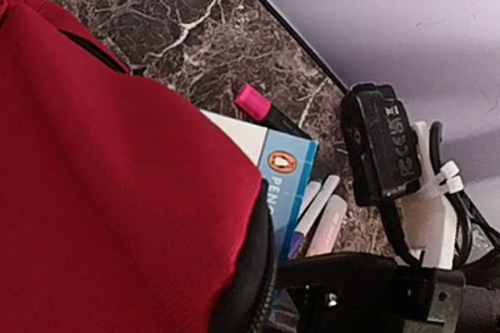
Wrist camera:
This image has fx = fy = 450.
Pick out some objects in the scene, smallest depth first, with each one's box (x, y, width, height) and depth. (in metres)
- blue and white book: [204, 111, 113, 147]; 0.195 m
- pink capped marker: [235, 85, 77, 55]; 0.453 m
- white pen: [288, 174, 52, 84]; 0.463 m

